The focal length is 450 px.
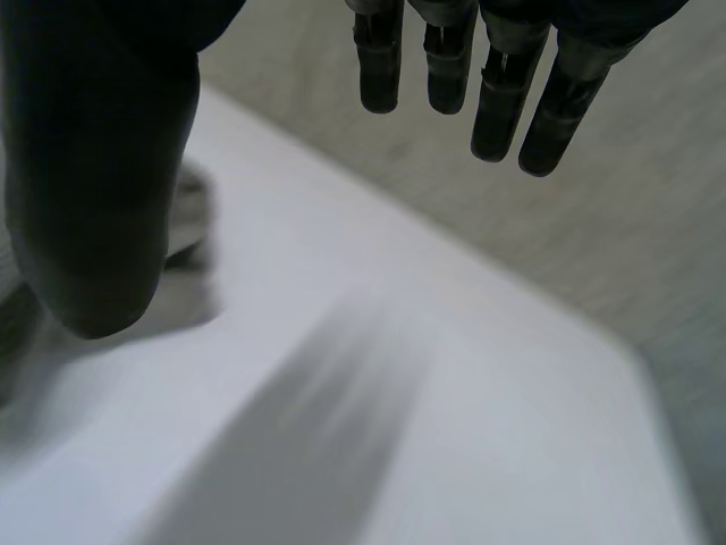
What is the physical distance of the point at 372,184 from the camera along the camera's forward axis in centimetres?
68.2

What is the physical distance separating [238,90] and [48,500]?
624mm

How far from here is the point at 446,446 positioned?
1.235ft

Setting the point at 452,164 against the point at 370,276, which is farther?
the point at 452,164

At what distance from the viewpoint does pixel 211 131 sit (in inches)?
23.34

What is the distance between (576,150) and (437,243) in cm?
21.3

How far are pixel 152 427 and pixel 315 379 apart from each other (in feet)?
0.42

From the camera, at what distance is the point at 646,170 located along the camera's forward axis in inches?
21.73

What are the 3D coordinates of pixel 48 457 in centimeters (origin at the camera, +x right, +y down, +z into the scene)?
(-17.8, 10.8, 25.3)

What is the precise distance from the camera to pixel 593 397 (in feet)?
1.66

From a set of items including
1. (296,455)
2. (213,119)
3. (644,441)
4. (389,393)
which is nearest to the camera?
(296,455)

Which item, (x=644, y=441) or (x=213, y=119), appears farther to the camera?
(x=213, y=119)

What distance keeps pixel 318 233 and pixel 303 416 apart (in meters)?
0.23

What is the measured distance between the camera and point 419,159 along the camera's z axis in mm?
649

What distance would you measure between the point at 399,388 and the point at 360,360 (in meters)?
0.04

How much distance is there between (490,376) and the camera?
1.509 feet

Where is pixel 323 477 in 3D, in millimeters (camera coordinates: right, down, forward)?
(-25, 148, 316)

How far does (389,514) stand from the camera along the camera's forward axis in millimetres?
316

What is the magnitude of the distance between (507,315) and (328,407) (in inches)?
11.58

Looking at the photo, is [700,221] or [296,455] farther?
[700,221]

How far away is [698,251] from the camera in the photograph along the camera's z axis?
0.56 metres

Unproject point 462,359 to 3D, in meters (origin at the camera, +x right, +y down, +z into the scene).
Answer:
(0.106, 0.093, 0.461)

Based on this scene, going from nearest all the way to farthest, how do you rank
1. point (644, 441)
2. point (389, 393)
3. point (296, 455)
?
point (296, 455) → point (389, 393) → point (644, 441)
